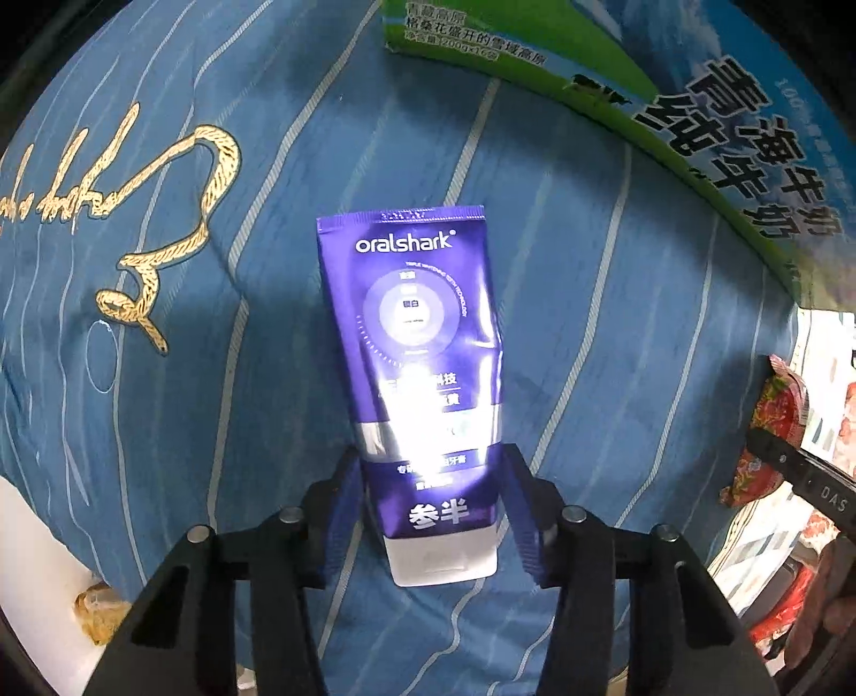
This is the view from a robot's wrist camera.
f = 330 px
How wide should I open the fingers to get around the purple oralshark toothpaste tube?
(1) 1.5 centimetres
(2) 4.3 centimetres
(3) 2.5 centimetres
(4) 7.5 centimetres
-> 2
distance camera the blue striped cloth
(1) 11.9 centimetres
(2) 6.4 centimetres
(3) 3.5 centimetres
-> 1
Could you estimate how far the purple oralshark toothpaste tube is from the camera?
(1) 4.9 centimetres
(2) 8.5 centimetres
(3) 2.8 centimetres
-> 2
